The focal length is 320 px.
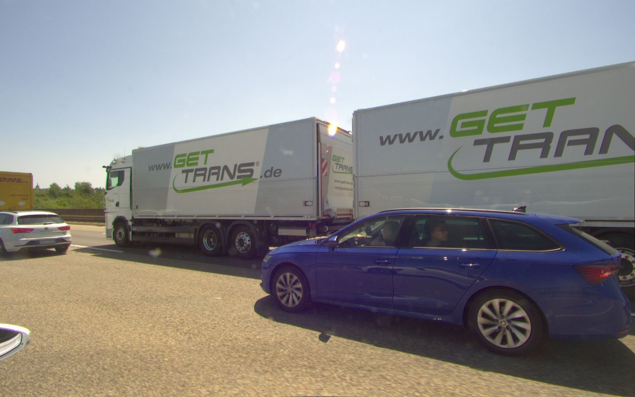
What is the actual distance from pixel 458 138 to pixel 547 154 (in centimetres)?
150

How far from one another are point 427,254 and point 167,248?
1094 centimetres

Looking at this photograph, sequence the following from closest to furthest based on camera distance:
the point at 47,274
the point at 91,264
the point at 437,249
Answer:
the point at 437,249 < the point at 47,274 < the point at 91,264

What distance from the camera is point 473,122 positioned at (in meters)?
6.21

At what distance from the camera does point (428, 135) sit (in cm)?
663

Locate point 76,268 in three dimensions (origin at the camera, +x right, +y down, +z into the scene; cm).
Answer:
(-605, 154, 813)

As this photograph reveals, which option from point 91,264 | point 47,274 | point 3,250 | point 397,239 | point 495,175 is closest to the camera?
point 397,239

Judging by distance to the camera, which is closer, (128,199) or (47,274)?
(47,274)

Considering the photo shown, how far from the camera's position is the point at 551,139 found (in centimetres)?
556

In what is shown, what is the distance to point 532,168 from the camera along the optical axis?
572 cm

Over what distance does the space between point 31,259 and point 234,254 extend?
232 inches

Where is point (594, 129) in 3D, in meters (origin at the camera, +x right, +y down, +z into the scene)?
(4.49, -1.18, 5.27)

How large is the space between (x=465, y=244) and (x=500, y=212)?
686mm

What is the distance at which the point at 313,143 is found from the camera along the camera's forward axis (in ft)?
27.0

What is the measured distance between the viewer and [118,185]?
1285 cm

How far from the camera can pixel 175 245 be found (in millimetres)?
12846

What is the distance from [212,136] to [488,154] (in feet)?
25.0

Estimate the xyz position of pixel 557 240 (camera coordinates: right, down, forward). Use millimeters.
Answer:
(2356, 342, 3195)

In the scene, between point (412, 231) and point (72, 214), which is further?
point (72, 214)

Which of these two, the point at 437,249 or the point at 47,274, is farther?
the point at 47,274

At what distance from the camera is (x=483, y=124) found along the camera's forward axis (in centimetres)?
614

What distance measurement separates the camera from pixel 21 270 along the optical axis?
7.89 m

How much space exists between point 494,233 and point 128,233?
1284 centimetres
